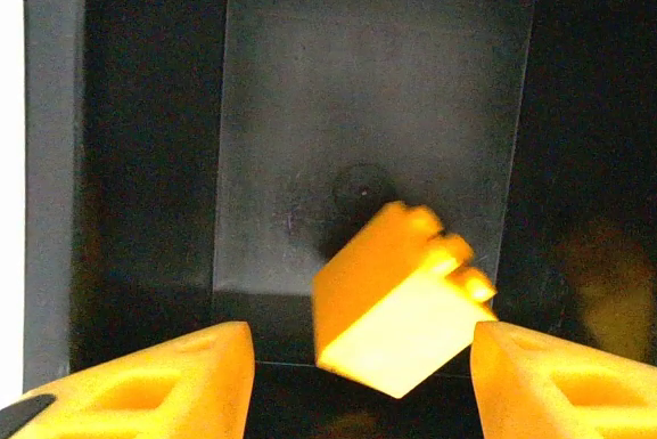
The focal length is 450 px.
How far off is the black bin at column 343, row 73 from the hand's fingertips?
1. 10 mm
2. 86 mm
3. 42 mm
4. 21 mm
2. 86 mm
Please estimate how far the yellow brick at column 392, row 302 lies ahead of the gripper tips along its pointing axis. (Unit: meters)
0.020 m
